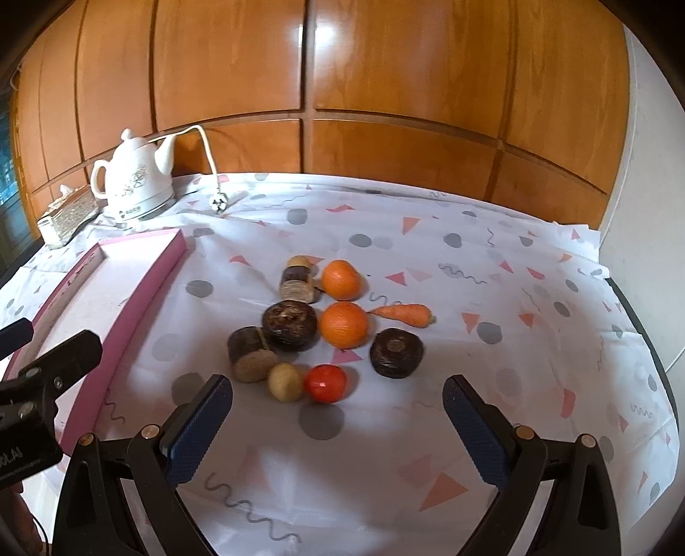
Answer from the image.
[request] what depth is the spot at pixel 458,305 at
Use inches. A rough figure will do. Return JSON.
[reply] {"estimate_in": 10}
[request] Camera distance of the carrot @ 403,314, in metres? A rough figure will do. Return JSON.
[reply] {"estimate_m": 0.23}
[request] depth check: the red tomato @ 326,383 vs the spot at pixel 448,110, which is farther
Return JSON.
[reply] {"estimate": "spot at pixel 448,110"}
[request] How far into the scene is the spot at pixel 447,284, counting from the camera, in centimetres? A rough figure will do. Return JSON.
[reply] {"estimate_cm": 29}
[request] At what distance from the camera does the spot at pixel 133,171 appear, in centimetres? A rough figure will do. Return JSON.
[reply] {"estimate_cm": 33}
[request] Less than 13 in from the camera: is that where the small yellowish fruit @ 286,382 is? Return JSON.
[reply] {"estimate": true}
